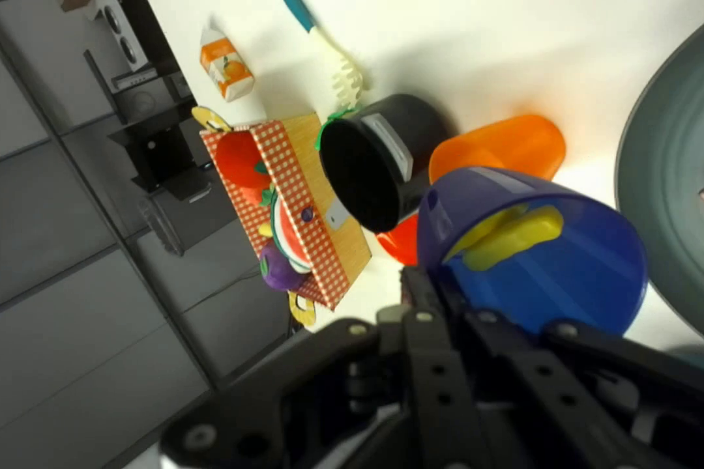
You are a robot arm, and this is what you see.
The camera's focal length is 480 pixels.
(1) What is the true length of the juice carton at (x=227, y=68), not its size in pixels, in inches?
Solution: 4 in
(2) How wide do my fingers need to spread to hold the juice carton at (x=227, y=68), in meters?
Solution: 0.05 m
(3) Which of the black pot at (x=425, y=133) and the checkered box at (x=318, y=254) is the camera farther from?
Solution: The checkered box
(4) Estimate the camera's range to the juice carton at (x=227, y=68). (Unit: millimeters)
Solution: 666 mm
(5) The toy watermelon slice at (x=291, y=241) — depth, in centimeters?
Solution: 60 cm
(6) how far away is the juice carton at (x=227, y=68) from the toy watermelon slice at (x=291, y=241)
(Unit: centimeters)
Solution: 27 cm
